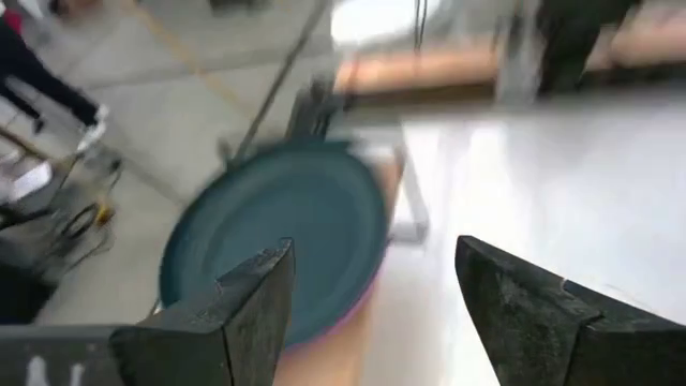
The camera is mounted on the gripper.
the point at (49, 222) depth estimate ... 217.8 centimeters
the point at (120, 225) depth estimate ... 198.8 centimeters
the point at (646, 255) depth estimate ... 34.0 centimeters
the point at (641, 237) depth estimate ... 35.0 centimeters
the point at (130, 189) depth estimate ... 216.8 centimeters
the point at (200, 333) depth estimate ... 5.4 centimeters
